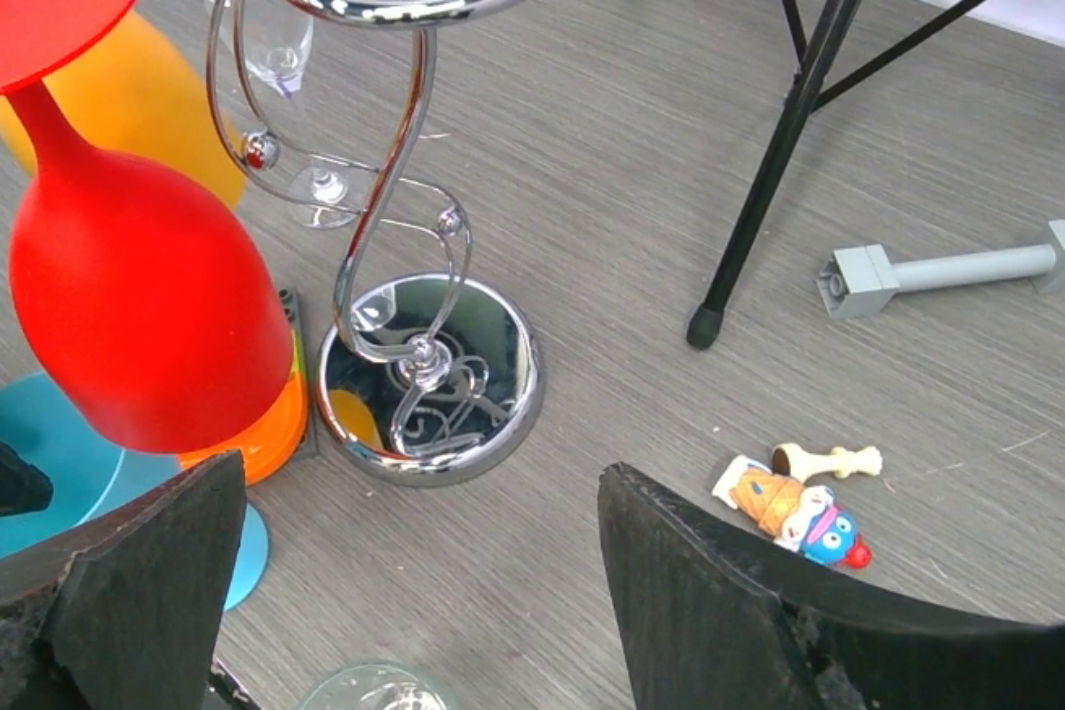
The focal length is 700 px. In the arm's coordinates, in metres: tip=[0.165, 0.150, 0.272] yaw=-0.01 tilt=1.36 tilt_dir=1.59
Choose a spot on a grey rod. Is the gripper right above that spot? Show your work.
Grey rod: at (1005, 264)
Spot straight below the gripper: (490, 644)
Gap right in the image ~ 0.318 m
Gap up in the image ~ 0.206 m
Image right, in the arm's axes = (cos(yaw), sin(yaw)) = (cos(-0.01), sin(-0.01)) = (1.000, -0.010)
Image up, in the arm's axes = (-sin(yaw), cos(yaw)) = (0.010, 1.000)
Move = gap right * image right + gap up * image up = 0.318 * (1.000, -0.010) + 0.206 * (0.010, 1.000) = (0.320, 0.203) m
Target = tip + move = (0.165, 0.150) + (0.320, 0.203) = (0.485, 0.353) m
Distance to move = sqrt(0.320**2 + 0.203**2) = 0.379 m
Lined up (within 0.02 m)? 0.379 >= 0.02, so no
